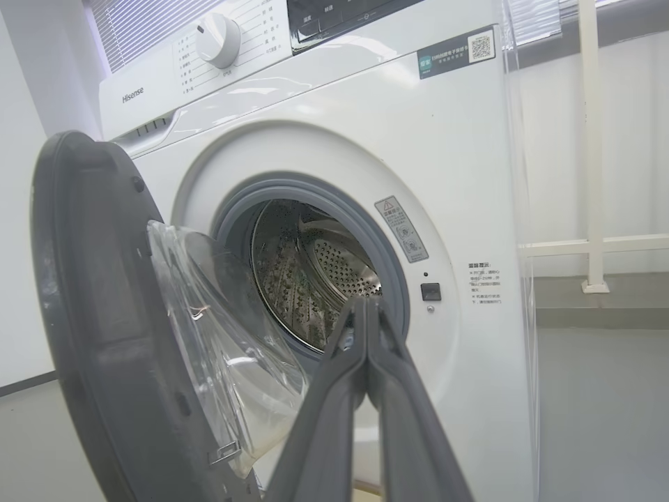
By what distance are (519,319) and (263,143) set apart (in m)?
0.357

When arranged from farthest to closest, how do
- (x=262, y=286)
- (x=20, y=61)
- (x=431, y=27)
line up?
(x=20, y=61) > (x=262, y=286) > (x=431, y=27)

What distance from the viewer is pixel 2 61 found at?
133.0cm

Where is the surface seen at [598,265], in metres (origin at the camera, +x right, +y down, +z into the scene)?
(0.768, 0.042, 0.932)

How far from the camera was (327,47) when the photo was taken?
0.347 m

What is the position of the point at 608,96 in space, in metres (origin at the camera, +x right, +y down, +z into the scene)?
(0.731, -0.413, 0.842)

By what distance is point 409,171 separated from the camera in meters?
0.340

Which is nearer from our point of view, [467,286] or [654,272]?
[467,286]

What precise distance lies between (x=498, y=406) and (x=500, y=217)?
22.0cm

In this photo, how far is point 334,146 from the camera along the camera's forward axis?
384 mm

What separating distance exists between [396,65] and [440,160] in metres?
0.099

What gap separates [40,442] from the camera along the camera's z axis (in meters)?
1.088

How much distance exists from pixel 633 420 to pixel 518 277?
60.4cm

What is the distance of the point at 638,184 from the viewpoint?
86.9 centimetres

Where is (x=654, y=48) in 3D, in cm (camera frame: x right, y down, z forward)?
(80.2, -51.1, 76.7)

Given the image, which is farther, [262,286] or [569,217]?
[569,217]

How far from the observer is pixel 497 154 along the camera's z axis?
29.7cm

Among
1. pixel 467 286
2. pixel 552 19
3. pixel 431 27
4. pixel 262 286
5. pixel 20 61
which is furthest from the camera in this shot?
pixel 20 61

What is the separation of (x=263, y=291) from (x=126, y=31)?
4.802 feet

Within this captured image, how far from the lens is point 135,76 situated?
0.521 metres

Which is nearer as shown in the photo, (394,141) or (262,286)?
(394,141)

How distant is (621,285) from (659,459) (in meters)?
0.553

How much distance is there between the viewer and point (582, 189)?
92.5 centimetres
